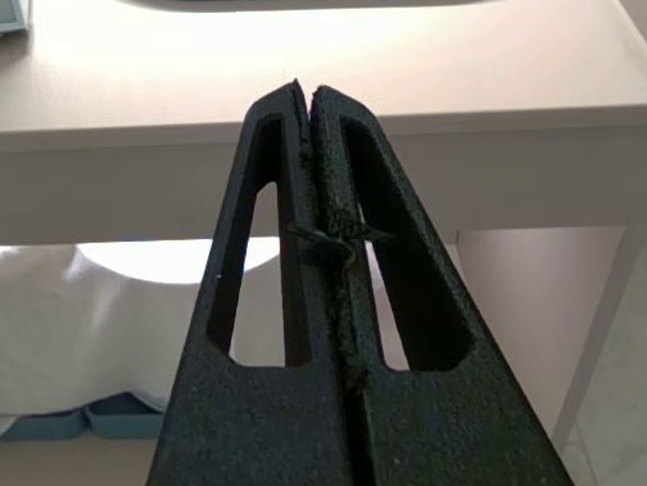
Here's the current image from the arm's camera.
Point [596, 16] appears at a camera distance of 0.534m.
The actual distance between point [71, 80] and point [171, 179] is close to 0.085m.
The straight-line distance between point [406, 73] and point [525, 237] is 0.319m.
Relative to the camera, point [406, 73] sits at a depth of 0.491m.
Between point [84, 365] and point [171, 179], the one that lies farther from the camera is point [84, 365].
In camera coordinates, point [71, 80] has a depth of 0.483m.
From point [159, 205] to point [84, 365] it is 0.322m.
